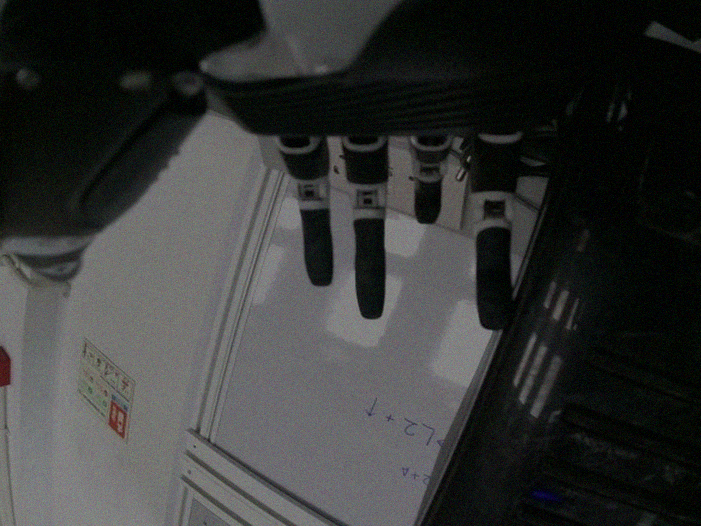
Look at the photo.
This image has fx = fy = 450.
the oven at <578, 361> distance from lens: 7 centimeters
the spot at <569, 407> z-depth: 7 centimeters
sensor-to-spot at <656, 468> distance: 6 centimeters
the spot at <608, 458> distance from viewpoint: 6 centimeters
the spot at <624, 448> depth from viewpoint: 6 centimeters
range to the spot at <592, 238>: 6 centimeters
